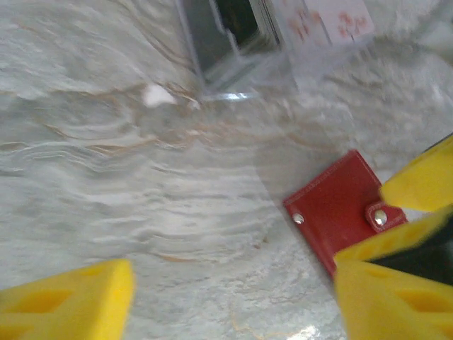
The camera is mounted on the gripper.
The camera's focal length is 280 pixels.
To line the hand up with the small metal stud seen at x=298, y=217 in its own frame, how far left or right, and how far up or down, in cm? right by 4.8, then down by 4.7
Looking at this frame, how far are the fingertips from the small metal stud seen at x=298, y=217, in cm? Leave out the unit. 12.1
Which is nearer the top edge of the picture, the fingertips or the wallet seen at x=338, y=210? the wallet seen at x=338, y=210
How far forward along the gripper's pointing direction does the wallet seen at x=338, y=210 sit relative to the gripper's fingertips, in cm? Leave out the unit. 10.7
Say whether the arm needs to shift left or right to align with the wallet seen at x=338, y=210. right
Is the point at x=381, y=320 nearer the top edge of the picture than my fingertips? no
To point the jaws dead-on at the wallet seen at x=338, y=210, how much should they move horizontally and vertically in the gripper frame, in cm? right by 7.9, then down by 4.5
